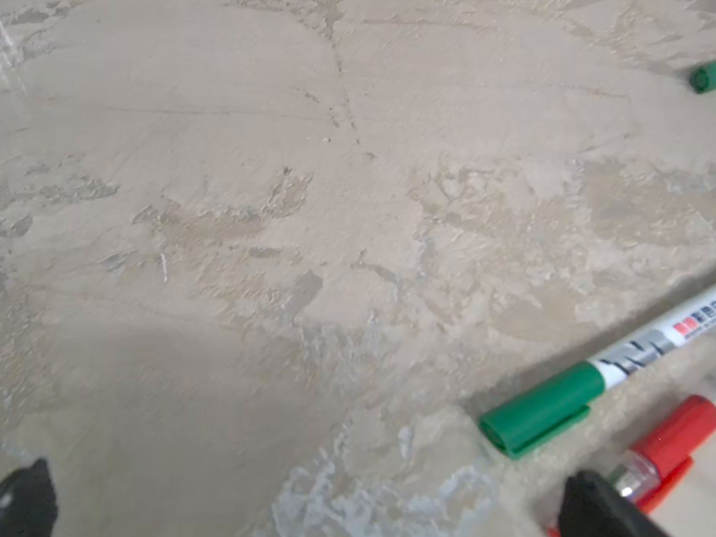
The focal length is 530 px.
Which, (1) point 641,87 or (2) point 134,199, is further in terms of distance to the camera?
(1) point 641,87

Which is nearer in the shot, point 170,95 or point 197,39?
point 170,95

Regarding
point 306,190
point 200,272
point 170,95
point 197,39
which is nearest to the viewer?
point 200,272

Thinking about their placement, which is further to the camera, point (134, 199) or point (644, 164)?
point (644, 164)

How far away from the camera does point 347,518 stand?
166 mm

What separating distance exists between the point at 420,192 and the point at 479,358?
0.069m

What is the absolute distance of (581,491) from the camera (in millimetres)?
105

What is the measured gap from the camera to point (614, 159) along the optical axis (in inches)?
9.41

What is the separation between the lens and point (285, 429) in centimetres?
17.6

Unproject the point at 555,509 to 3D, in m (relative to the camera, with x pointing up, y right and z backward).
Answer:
(-0.065, 0.057, -0.172)

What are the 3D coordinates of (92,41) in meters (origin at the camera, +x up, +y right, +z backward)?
(0.114, -0.143, -0.258)

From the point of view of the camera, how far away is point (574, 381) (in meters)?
0.181

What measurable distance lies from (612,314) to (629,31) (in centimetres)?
16.2

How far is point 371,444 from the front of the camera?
0.577ft

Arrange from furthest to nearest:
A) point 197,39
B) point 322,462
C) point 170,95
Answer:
point 197,39
point 170,95
point 322,462

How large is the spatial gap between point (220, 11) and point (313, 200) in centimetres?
13.5

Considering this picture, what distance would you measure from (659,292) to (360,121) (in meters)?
0.135

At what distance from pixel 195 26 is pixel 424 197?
156 mm

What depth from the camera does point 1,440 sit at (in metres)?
0.166

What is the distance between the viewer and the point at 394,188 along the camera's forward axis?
0.735ft

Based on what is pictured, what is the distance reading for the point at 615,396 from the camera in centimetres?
19.0

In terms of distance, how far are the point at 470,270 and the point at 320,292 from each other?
58mm

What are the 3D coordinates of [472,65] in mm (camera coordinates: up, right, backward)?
(97, 57, -264)
